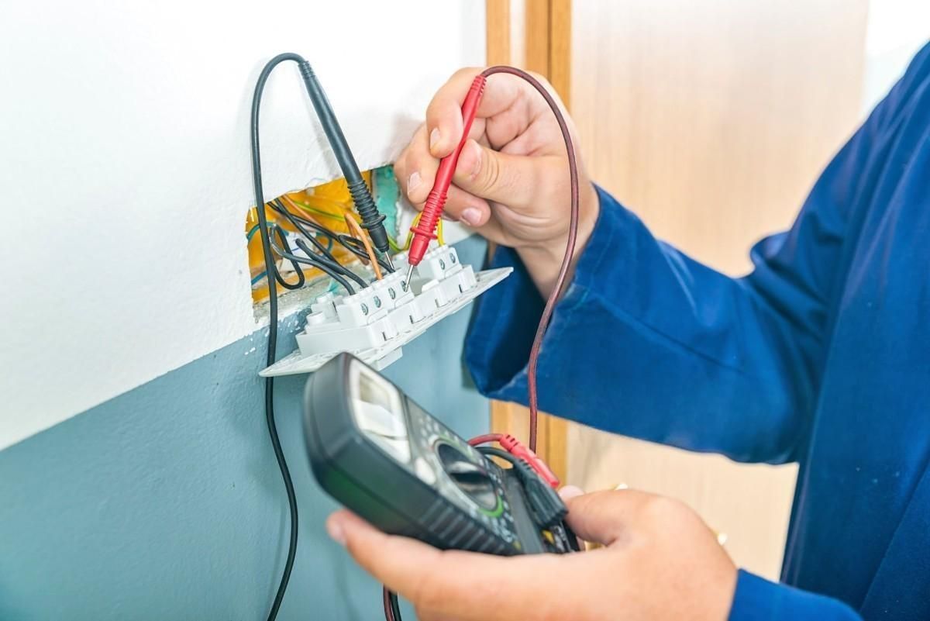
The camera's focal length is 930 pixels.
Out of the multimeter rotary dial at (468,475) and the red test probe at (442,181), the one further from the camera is the red test probe.
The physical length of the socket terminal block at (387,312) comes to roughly 140 mm.
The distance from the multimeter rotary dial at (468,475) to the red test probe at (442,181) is 175 mm.
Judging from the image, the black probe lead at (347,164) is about 121 mm long.
